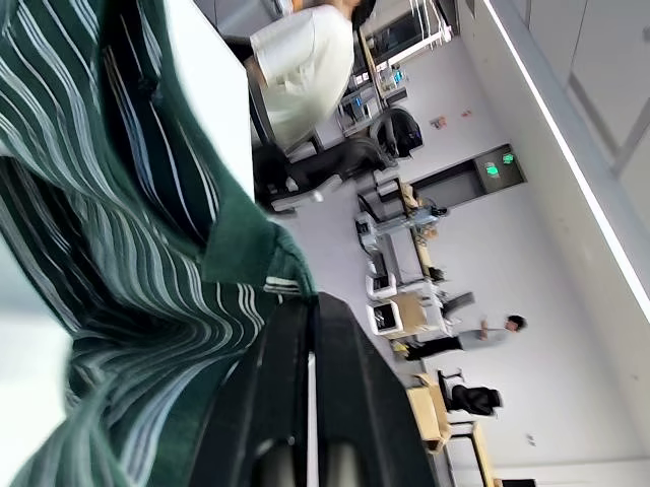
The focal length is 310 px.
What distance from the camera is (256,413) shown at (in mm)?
59

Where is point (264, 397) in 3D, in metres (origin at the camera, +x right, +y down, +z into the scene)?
(-0.012, 0.026, 0.061)

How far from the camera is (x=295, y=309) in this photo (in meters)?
0.080

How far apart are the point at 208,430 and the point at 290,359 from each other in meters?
0.020

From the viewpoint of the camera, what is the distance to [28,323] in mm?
250

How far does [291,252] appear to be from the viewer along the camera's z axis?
3.45 inches

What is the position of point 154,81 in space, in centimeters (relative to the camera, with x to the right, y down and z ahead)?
(-5.4, -5.9, 9.9)

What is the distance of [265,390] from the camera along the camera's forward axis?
0.204 ft

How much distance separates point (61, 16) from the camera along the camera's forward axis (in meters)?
0.128

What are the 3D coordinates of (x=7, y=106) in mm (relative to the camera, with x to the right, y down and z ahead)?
(-152, -77, 144)

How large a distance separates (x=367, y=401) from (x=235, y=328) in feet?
0.235

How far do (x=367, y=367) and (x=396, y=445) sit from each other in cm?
1.6

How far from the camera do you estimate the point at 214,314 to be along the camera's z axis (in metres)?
0.124

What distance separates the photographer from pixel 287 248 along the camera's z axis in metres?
0.088

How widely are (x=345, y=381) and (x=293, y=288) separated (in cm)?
3.3

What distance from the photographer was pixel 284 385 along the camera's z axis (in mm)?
63
